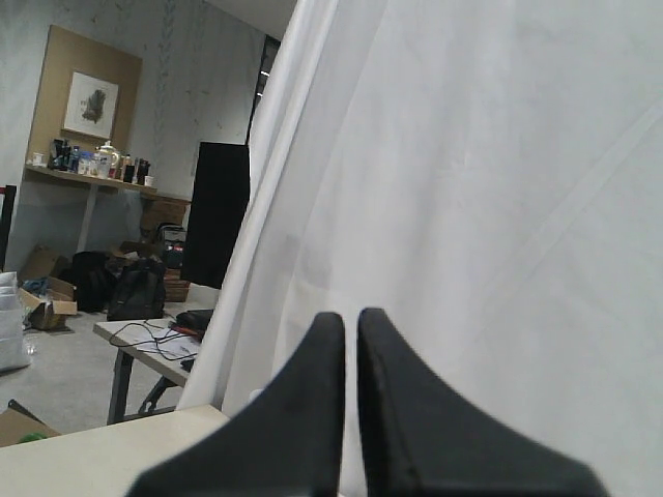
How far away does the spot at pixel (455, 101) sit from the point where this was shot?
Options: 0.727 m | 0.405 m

0.727 m

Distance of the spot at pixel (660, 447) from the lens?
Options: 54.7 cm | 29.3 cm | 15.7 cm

54.7 cm

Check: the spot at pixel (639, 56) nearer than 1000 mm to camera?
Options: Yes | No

Yes

